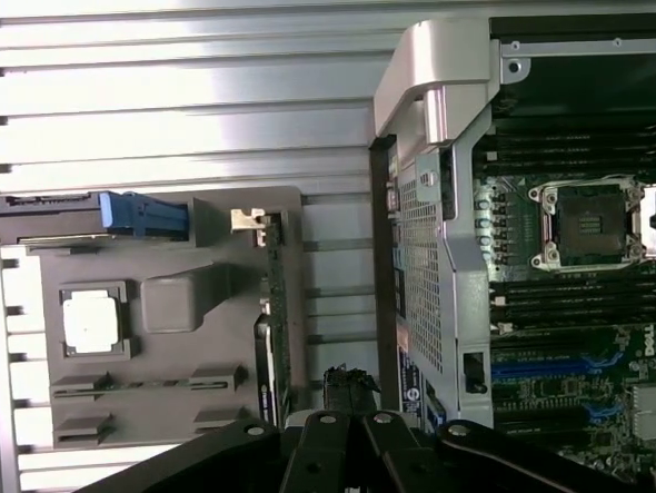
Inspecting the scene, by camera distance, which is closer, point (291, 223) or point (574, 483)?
point (574, 483)

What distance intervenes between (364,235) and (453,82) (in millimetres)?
183

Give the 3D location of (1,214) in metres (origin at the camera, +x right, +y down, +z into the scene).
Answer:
(-0.161, -0.016, 0.213)

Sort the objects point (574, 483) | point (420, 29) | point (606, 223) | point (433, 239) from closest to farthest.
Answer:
point (574, 483), point (420, 29), point (433, 239), point (606, 223)

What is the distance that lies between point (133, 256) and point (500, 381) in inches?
12.68

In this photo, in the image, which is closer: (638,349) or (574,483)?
(574,483)

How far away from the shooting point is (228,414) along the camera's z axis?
35.6 cm

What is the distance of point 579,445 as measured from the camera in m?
0.364

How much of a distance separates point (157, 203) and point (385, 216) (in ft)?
0.575

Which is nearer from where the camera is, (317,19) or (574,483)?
(574,483)

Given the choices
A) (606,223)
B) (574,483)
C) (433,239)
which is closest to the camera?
(574,483)

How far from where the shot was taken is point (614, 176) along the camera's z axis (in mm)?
357

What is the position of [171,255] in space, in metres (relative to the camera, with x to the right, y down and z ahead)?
(-0.130, 0.007, 0.363)

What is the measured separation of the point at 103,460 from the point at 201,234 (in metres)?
0.219

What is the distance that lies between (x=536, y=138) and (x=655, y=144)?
0.098 m

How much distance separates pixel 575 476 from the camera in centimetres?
8.2

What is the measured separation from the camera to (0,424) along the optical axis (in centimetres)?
36.8

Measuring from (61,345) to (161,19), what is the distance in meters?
0.282

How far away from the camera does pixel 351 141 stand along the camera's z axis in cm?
37.3

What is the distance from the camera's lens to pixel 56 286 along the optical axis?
36.0cm

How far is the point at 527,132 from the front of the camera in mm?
356

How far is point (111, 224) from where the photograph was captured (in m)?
0.205

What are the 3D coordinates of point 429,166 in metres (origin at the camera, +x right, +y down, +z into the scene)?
(0.051, -0.040, 0.221)
